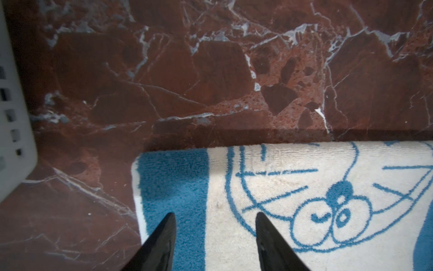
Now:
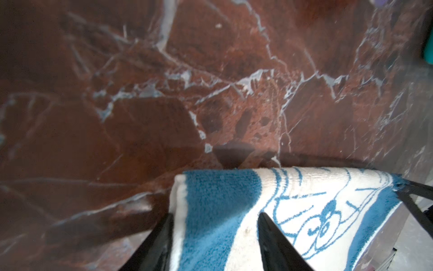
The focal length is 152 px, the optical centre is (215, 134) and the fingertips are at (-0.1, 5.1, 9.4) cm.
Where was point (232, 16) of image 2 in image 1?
out of view
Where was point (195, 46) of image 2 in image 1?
[252, 5]
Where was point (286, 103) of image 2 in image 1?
[330, 56]
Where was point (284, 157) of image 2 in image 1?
[329, 112]
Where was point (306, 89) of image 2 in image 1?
[353, 44]
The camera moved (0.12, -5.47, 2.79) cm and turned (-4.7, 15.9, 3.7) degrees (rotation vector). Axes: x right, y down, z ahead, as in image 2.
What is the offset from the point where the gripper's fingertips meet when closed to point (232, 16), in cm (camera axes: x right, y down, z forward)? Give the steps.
In image 1: out of view, so can't triangulate
Estimated depth ≈ 8.0 cm
Right of the camera ≈ 0.9 cm
Down from the camera ≈ -5.8 cm
Offset = (right, down, depth) − fingertips = (0.9, -5.8, 8.0) − (-0.1, 5.1, 9.4) = (1.0, -10.9, -1.4) cm
Would closing now pinch that exact spot? no
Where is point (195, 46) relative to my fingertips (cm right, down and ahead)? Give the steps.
In image 1: (252, 5)
Lens distortion: small, but non-square pixels can throw off triangulation
Estimated depth ≈ 7.6 cm
Right of the camera ≈ -1.0 cm
Down from the camera ≈ -4.1 cm
Offset = (right, down, depth) − fingertips = (-1.0, -4.1, 7.6) − (-0.1, 5.1, 9.4) = (-0.9, -9.2, -1.8) cm
Would closing now pinch that exact spot? no
